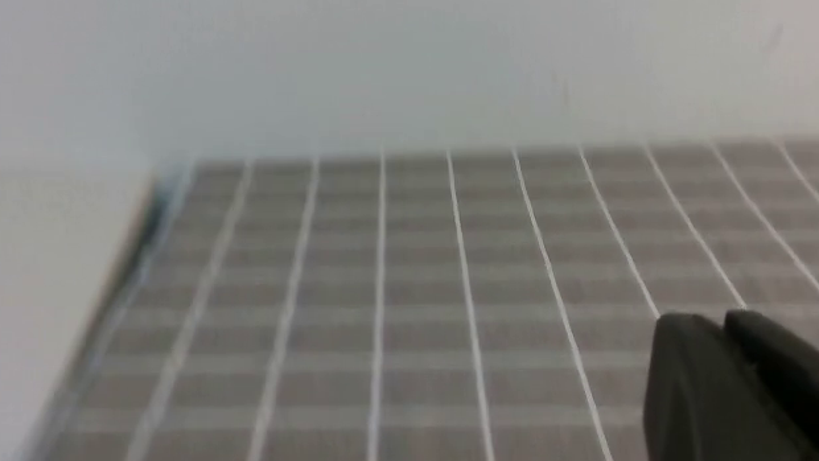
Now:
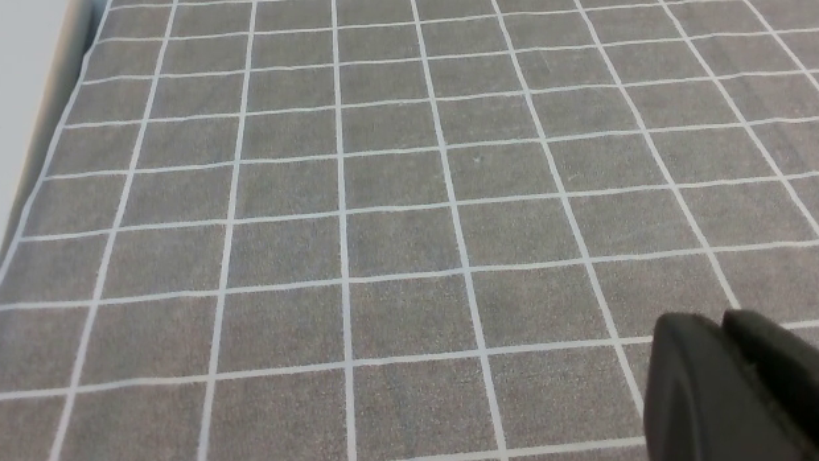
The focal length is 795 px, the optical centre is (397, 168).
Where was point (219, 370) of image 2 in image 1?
out of view
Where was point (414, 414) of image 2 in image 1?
out of view
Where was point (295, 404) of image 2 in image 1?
out of view
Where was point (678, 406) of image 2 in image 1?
on the gripper
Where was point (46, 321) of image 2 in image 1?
out of view
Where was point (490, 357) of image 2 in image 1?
out of view
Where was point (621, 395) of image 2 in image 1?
out of view
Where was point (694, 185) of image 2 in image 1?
hidden
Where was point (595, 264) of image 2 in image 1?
out of view
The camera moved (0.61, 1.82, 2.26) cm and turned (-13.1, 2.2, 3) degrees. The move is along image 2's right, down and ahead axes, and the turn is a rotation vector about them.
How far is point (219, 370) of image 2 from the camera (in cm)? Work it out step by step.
Match in image 1: out of view, so can't triangulate
Estimated depth ≈ 29.2 cm
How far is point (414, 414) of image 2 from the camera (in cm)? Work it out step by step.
Match in image 1: out of view, so can't triangulate
Estimated depth ≈ 27.6 cm
